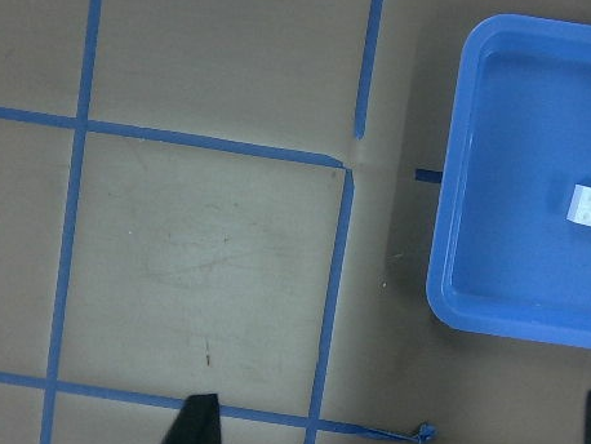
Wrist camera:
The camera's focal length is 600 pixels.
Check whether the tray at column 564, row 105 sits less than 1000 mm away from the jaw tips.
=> yep
